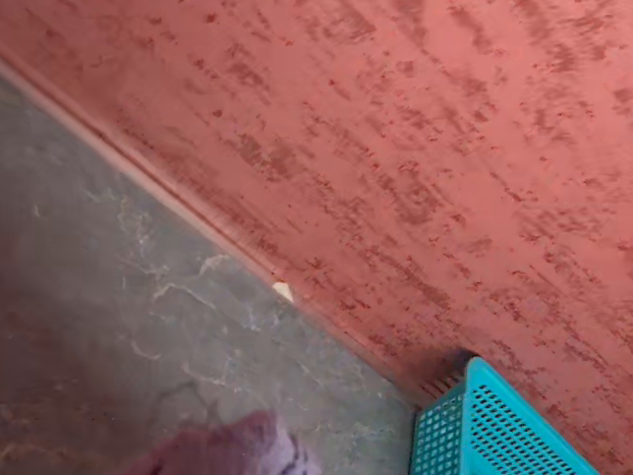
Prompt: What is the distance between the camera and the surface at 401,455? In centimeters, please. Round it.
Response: about 82 centimeters

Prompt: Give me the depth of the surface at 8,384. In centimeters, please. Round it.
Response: about 50 centimeters

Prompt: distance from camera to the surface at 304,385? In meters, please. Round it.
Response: about 0.74 meters

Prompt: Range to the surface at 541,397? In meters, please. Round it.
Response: about 0.88 meters

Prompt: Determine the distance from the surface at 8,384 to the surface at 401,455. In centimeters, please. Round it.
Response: about 48 centimeters

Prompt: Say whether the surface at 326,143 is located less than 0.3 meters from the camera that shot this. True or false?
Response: false

